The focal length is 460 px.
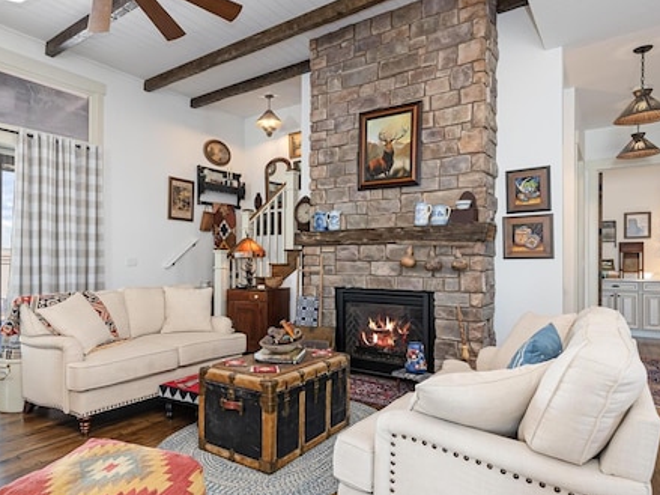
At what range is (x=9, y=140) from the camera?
4.47 metres

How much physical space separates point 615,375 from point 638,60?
4.67 metres

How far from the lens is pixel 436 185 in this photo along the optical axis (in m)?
4.40

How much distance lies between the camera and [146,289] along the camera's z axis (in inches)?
169

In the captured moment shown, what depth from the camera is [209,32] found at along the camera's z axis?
4.73 metres

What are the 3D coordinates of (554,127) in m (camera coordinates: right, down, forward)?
(1.89, -1.03, 4.32)

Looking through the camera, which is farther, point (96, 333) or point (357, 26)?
point (357, 26)

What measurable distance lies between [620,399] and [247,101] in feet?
20.4

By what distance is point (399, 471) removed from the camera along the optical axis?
5.26ft

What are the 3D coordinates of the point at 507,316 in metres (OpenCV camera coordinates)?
(1.56, 0.63, 4.40)

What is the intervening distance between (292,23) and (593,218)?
16.8ft

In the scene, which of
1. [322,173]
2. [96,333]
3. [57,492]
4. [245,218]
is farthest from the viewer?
[245,218]

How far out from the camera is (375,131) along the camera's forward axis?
4.71 m

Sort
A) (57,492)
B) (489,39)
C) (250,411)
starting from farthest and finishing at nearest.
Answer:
(489,39), (250,411), (57,492)

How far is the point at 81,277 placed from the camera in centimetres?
489

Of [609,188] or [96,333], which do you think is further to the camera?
[609,188]

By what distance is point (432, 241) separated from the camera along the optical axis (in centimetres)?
428

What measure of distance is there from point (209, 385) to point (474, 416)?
1566 mm

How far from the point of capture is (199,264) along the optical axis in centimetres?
660

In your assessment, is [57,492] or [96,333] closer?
[57,492]

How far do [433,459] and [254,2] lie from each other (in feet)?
13.4

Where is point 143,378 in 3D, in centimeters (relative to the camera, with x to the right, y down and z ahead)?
(-140, 98, 328)

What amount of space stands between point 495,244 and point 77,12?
4.48m
